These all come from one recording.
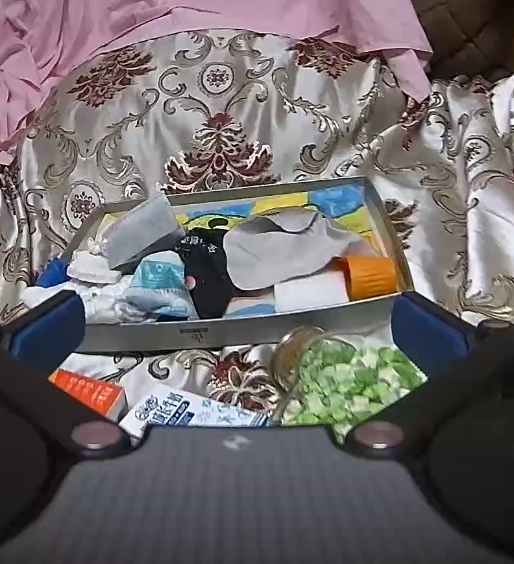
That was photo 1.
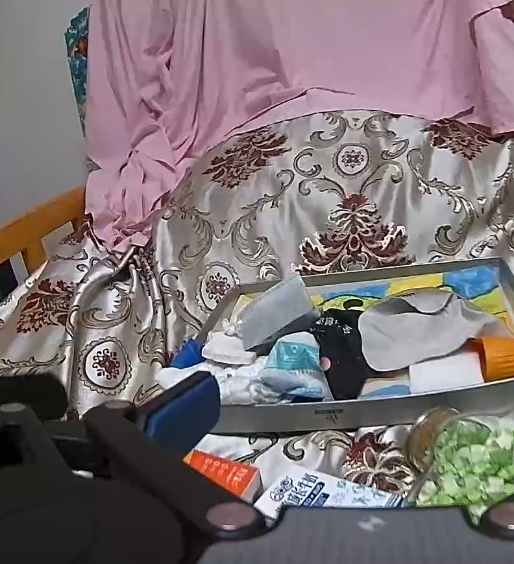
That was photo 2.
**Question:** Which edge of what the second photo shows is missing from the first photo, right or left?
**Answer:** left

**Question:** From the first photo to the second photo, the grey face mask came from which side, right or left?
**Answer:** left

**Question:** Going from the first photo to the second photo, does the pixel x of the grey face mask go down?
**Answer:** no

